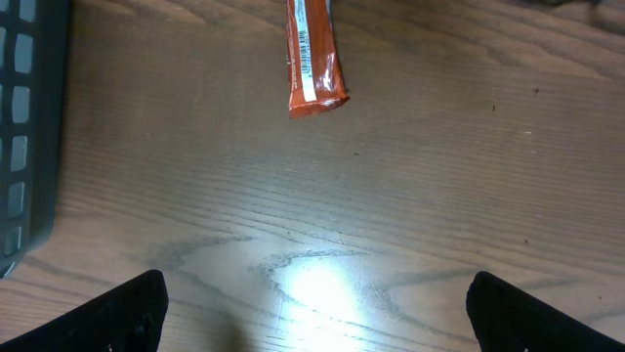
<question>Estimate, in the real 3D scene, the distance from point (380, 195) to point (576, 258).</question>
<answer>19.5cm</answer>
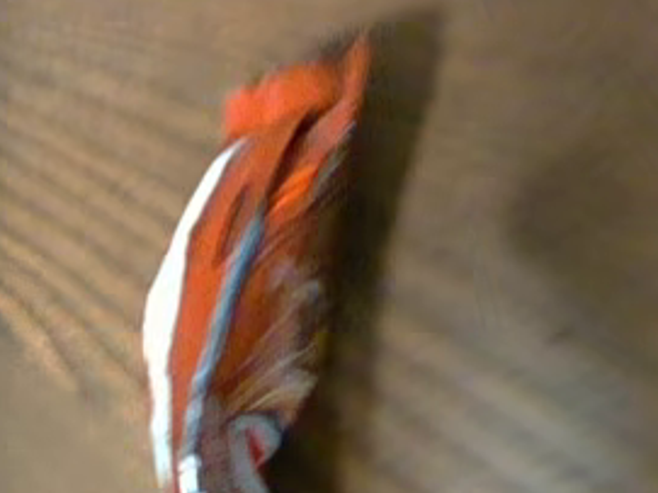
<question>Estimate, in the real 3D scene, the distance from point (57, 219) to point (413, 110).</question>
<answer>13.1cm</answer>
